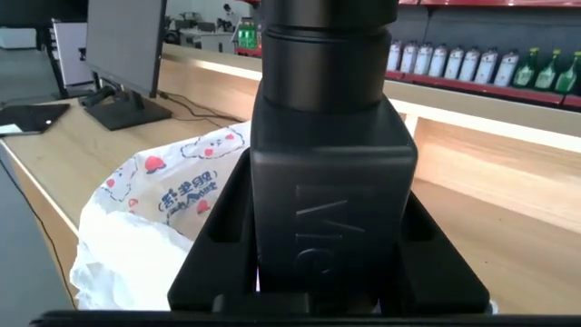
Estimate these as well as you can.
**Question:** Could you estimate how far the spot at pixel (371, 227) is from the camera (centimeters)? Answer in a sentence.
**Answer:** The estimated depth of the spot at pixel (371, 227) from the camera is 7.2 centimeters.

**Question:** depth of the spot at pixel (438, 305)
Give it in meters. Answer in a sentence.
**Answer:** The z-distance from the camera to the spot at pixel (438, 305) is 0.065 meters.

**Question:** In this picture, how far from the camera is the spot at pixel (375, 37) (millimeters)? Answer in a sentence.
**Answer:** In camera coordinates, the spot at pixel (375, 37) has a depth of 65 millimeters.

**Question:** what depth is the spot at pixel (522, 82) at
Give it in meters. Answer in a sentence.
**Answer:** Seen from the camera, the spot at pixel (522, 82) lies at a depth of 1.661 meters.

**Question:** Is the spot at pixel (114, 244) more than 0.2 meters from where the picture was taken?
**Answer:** yes

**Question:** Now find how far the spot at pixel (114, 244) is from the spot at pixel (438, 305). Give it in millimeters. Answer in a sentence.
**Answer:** The distance separating the spot at pixel (438, 305) and the spot at pixel (114, 244) is roughly 302 millimeters.

